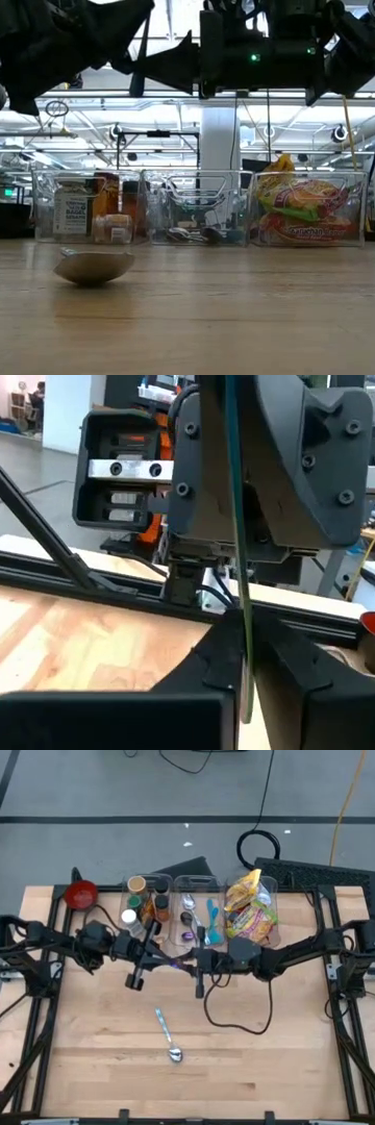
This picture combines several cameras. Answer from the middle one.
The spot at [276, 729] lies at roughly 74 millimetres from the camera.
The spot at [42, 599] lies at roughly 491 millimetres from the camera.
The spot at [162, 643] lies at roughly 445 millimetres from the camera.
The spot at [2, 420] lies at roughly 4976 millimetres from the camera.
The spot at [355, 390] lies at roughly 115 millimetres from the camera.
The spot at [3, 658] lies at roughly 370 millimetres from the camera.
